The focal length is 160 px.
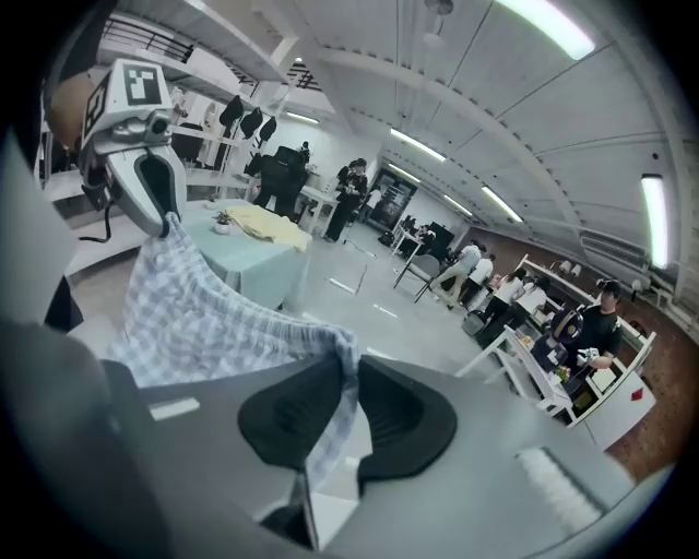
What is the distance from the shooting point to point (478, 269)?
3446mm

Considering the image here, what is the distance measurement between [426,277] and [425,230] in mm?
2811

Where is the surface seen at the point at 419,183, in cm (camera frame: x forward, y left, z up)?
(499.1, -225.2, 309.4)

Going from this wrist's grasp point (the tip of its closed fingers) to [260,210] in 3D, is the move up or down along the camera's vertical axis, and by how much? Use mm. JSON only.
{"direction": "up", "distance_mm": 465}

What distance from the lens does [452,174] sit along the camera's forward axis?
147.91 inches

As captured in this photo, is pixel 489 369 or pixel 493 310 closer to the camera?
pixel 489 369

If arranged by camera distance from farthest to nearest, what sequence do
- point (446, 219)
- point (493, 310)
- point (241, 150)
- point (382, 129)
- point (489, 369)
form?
point (446, 219), point (382, 129), point (493, 310), point (489, 369), point (241, 150)

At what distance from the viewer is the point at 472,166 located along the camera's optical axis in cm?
275.4

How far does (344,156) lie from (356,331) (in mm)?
4945

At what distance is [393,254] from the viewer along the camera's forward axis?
4499 millimetres

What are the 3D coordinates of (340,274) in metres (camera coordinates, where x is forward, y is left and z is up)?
(2.271, 0.192, -0.003)

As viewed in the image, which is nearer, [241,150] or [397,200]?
[241,150]

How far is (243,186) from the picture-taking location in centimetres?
151.0

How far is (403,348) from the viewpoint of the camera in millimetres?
1562

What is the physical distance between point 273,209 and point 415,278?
10.988 feet

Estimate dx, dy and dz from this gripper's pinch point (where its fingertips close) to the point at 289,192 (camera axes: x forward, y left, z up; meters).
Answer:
(1.376, 0.633, 0.869)

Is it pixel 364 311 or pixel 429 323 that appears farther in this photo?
pixel 429 323

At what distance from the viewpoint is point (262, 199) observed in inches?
60.03

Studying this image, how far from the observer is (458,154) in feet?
8.825

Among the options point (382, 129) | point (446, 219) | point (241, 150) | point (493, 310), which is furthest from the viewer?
point (446, 219)

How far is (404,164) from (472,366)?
5.772 metres

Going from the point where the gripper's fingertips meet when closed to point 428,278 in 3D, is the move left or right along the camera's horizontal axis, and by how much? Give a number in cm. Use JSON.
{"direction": "right", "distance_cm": 122.7}

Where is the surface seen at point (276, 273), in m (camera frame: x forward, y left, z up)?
(0.725, 0.360, 0.004)

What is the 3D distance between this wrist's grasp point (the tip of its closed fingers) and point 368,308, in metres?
1.840

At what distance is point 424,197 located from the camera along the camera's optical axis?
5.154 metres

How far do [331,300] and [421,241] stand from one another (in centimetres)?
343.2

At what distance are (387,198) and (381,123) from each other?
2.512m
